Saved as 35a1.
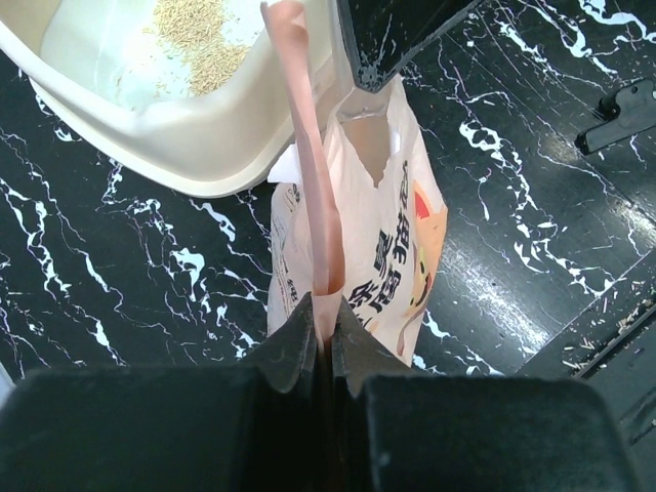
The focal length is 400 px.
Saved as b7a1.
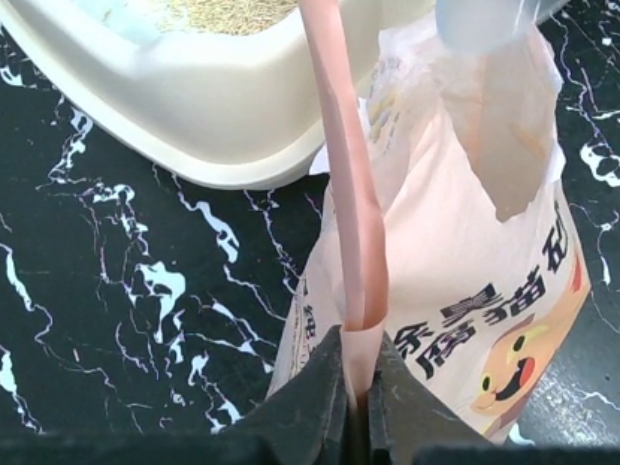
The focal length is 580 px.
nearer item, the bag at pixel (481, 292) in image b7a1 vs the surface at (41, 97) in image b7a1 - the bag at pixel (481, 292) in image b7a1
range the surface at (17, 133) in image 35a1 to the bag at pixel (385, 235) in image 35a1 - 500 mm
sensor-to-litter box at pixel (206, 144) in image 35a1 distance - 287 mm
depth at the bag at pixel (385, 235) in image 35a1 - 184 mm
